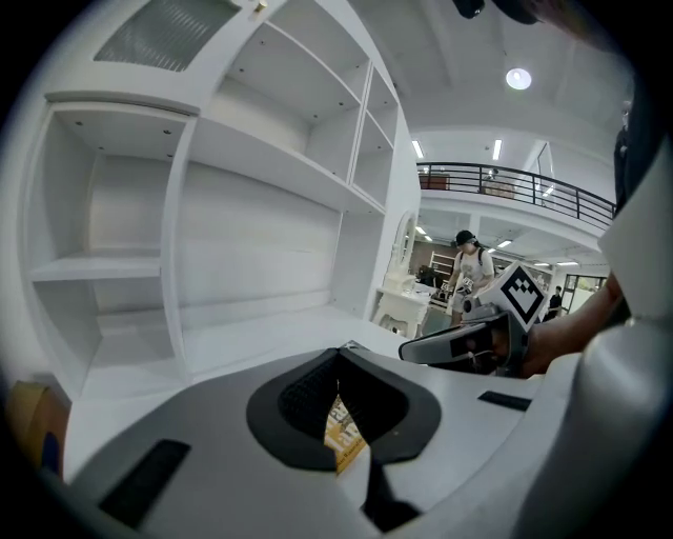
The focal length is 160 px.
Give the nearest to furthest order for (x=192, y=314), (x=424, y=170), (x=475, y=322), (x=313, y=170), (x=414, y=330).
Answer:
(x=475, y=322) < (x=313, y=170) < (x=192, y=314) < (x=414, y=330) < (x=424, y=170)

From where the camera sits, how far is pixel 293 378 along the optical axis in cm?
6.4

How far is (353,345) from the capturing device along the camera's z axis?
19.63 inches

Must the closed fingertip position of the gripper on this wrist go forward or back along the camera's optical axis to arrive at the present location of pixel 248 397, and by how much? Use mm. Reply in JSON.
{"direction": "back", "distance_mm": 63}

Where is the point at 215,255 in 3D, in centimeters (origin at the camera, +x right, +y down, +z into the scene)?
(-37.9, -4.9, 42.8)

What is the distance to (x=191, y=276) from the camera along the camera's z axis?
383 mm

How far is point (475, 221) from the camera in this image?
3.00 m

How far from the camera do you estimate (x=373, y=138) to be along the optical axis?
22.33 inches

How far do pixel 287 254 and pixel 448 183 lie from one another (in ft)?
15.47

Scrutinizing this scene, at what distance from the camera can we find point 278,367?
0.241ft

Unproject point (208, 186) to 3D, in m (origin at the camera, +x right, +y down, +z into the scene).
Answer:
(-0.373, -0.247, 0.361)

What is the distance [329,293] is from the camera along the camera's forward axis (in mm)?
884

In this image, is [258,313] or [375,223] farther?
[375,223]

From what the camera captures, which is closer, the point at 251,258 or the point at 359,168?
the point at 251,258

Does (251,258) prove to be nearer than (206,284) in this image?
No

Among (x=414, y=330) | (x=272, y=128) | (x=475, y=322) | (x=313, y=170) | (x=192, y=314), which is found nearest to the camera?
(x=475, y=322)

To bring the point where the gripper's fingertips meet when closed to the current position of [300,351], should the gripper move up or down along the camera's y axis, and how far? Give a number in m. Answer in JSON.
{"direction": "down", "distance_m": 0.190}

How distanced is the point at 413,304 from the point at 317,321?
3.179 ft

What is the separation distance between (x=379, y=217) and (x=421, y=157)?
5.09 m

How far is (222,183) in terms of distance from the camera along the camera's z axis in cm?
38.8

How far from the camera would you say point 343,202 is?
0.62 meters

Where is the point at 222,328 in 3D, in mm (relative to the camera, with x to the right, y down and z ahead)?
(-372, 191, 440)

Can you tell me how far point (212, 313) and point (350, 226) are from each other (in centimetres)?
70.2

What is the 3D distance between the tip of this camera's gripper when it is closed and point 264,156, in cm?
40.4

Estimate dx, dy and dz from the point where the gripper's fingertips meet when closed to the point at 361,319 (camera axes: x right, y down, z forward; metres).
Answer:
(0.116, 0.187, 0.651)

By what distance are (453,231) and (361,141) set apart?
5.16 meters

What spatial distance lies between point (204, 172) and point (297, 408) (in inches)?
22.59
